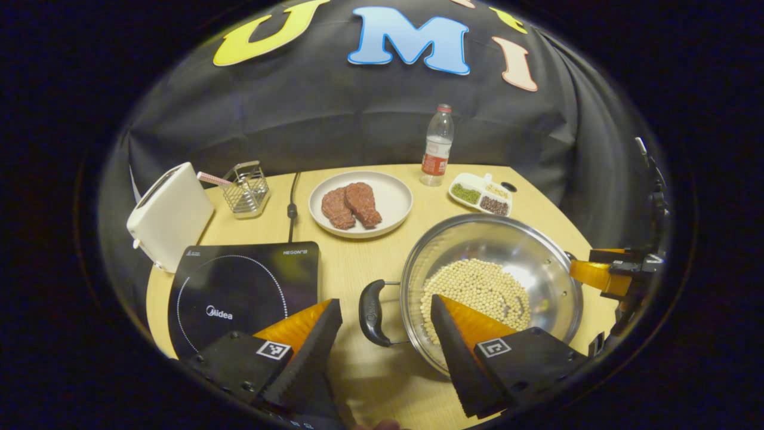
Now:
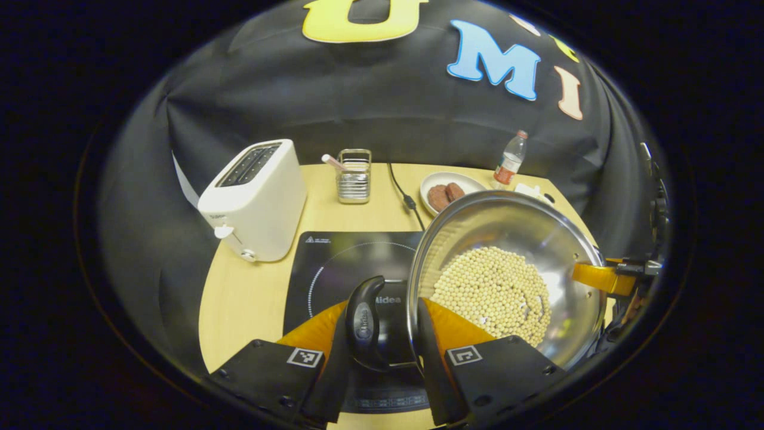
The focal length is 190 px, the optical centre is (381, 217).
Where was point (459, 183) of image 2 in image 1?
[369, 182]
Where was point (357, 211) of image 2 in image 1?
[248, 224]
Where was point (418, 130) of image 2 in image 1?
[321, 131]
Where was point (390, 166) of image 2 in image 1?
[298, 175]
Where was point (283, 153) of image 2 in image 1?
[175, 177]
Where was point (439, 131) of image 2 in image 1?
[346, 127]
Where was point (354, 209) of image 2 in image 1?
[246, 224]
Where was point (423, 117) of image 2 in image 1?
[323, 115]
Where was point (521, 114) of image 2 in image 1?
[453, 92]
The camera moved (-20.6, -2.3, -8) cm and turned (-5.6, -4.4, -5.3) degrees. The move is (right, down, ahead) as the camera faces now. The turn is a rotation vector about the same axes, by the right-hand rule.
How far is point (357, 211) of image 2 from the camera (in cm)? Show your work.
In image 1: (248, 224)
Lens distortion: too large to triangulate
Estimated depth: about 43.4 cm
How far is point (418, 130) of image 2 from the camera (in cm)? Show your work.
In image 1: (321, 131)
Lens distortion: too large to triangulate
Estimated depth: about 49.8 cm
